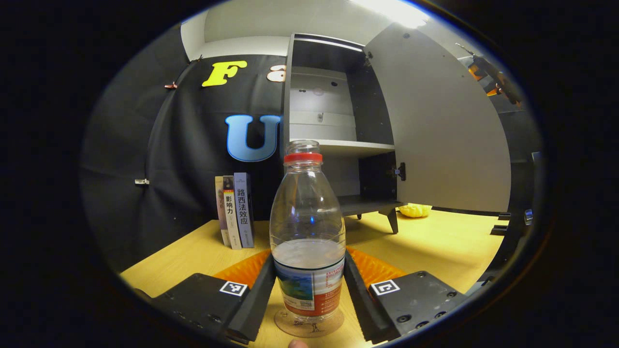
Which is nearer to us in this shot, the spot at pixel [231, 192] or the spot at pixel [285, 184]? Answer: The spot at pixel [285, 184].
How far is the spot at pixel [276, 179] from where the picture was taken? Answer: 0.804 metres.
For this photo, is the spot at pixel [228, 259] or the spot at pixel [292, 79] closer to the camera? Answer: The spot at pixel [228, 259].
How much extra depth does the spot at pixel [358, 211] have over the spot at pixel [308, 256]? Answer: 0.304 metres.
The spot at pixel [285, 184] is how far from the spot at pixel [228, 259]? Answer: 0.388 metres.
